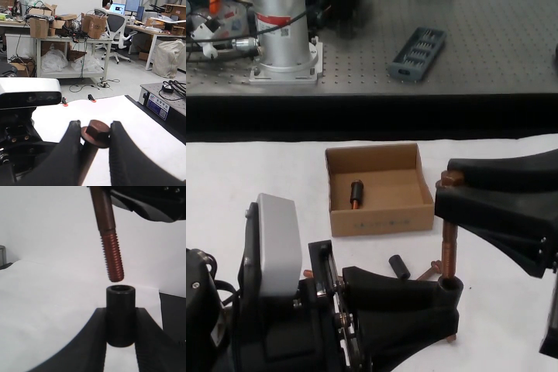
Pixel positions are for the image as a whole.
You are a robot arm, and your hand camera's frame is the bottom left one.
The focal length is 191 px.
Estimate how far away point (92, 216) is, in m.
0.685
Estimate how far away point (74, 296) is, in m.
0.604
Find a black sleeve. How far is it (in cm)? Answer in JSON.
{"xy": [120, 314], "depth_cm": 10.5}
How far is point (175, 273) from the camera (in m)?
0.700
